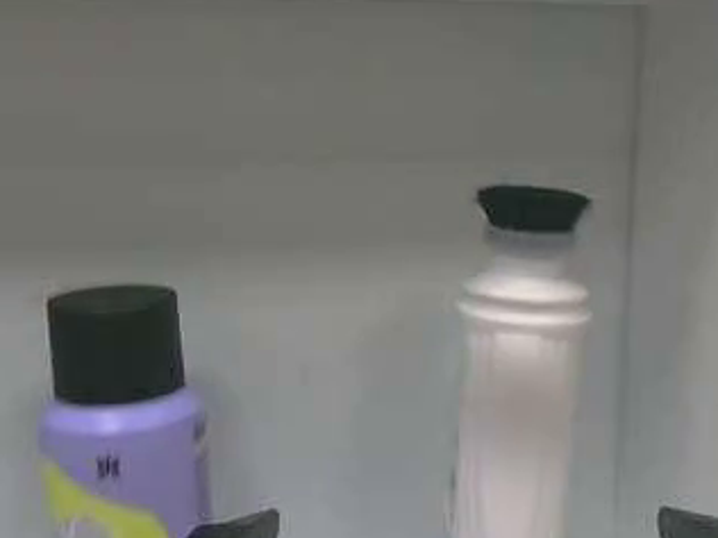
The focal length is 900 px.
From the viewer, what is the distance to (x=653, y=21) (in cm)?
30.5

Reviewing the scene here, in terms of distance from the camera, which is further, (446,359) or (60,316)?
(446,359)

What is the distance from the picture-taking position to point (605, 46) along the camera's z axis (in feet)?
1.025

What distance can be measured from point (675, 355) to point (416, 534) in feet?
0.380

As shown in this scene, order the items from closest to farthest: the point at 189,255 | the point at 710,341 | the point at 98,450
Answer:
the point at 98,450
the point at 710,341
the point at 189,255

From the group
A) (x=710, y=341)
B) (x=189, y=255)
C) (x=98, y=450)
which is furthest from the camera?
(x=189, y=255)

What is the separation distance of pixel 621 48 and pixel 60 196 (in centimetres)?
19.5

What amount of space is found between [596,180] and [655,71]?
42mm

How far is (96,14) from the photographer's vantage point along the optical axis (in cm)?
28.4

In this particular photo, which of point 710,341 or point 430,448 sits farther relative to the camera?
point 430,448

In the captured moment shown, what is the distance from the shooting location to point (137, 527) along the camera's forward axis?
0.237 metres

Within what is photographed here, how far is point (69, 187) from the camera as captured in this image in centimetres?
29.1

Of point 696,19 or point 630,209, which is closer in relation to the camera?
point 696,19

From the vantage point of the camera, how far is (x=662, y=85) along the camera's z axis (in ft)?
0.982

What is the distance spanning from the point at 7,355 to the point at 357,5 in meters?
0.160

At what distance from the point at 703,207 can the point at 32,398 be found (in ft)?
0.735

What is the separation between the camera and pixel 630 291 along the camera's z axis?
324mm

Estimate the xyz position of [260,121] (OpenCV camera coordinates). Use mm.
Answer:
(-32, -47, 298)

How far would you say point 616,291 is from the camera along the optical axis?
1.074ft

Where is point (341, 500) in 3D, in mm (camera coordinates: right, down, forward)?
(-6, 84, 321)

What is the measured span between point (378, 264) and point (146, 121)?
0.088 m

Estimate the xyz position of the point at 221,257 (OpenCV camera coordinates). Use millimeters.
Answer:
(-45, -3, 303)

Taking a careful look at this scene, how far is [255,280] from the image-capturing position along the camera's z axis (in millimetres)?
306
